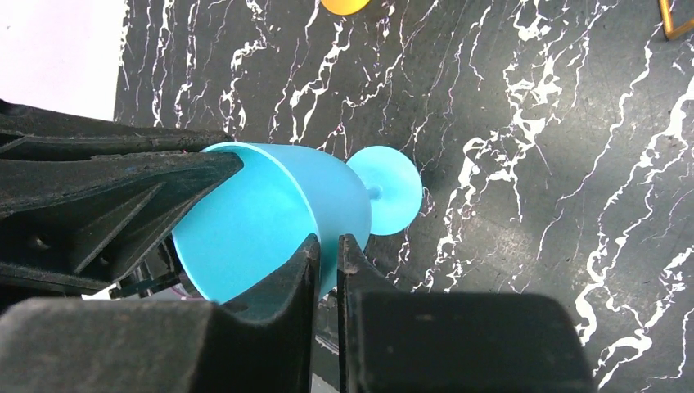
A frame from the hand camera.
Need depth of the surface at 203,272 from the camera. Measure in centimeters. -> About 17.8 centimeters.
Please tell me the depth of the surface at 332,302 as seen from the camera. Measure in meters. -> The depth is 0.454 meters.
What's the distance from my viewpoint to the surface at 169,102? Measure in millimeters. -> About 532 millimeters.
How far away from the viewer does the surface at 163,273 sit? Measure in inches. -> I'd estimate 17.0 inches.
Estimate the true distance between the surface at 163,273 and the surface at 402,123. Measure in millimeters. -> Looks like 336 millimeters.
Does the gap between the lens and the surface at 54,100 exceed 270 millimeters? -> Yes.
